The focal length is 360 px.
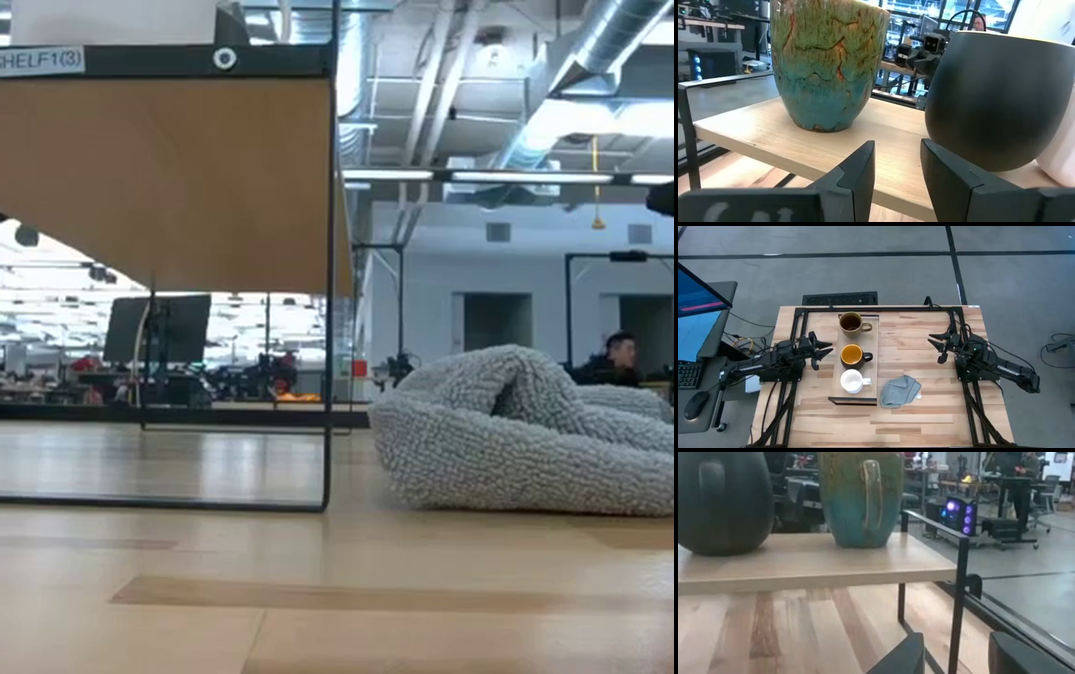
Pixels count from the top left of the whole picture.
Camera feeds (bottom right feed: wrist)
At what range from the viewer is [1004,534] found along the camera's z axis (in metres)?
4.439

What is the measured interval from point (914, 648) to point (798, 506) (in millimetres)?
501

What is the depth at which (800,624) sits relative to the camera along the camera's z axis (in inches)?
22.17

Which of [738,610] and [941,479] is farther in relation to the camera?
[941,479]

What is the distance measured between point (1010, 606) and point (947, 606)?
7.771ft

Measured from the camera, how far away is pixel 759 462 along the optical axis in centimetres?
37.0

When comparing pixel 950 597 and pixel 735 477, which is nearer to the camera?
pixel 735 477

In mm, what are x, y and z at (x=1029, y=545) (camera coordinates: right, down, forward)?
(2061, -249, 4618)

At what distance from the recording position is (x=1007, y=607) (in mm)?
2756

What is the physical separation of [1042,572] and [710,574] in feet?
12.440

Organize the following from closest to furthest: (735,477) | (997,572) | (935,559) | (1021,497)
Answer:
(735,477), (935,559), (997,572), (1021,497)

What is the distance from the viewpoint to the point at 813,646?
0.499 meters

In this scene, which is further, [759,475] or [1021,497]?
[1021,497]

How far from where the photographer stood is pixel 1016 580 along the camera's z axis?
3.356 m

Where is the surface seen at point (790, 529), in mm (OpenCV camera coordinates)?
(-128, -50, 562)

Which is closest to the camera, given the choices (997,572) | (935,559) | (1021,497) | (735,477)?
(735,477)

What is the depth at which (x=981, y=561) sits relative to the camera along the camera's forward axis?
3.951m

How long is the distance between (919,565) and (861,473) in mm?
116

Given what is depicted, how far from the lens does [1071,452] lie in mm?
4861

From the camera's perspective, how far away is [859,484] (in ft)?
1.291

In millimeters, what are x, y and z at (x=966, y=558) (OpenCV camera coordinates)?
(93, -5, 361)

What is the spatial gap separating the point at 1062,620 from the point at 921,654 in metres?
2.854

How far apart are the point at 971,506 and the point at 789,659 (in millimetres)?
4208
